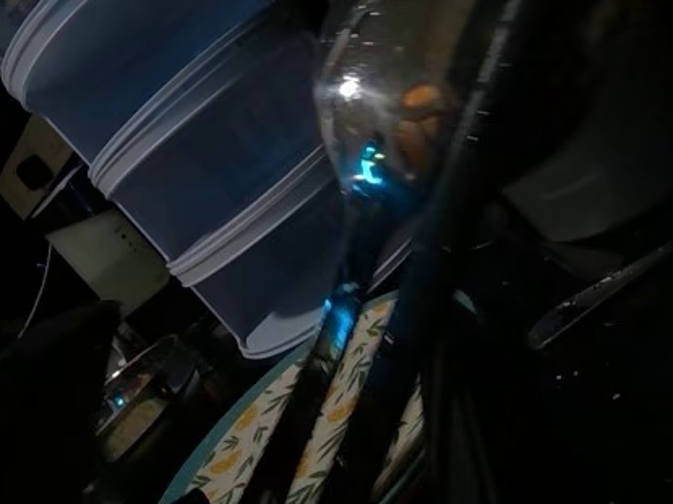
depth from camera for the point at 398,337
Report lengths in mm. Just the number.
73
closer to camera: the point at 28,94 or the point at 604,44?
point at 604,44
How far is it from the point at 625,183 over to the point at 28,94, in mm? Just the number.
395
Is the point at 625,183 farther from the camera than the point at 171,140?
No.
Give the depth of the point at 187,86 relative to the camera. Report lengths in mm. Just the number.
445
i need the depth for the point at 133,425
Report lengths in mm. Just the number.
441
